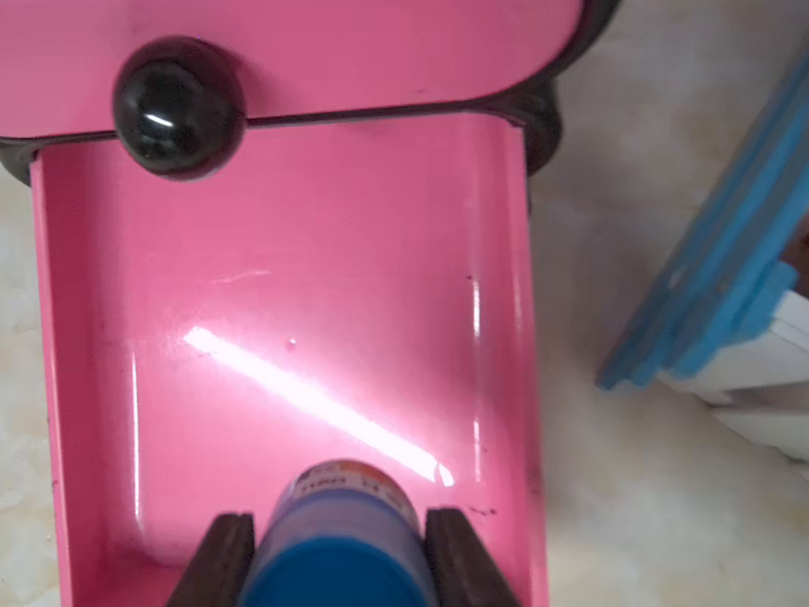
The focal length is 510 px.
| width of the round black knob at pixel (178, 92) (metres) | 0.029 |
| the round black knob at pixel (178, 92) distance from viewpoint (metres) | 0.113 |
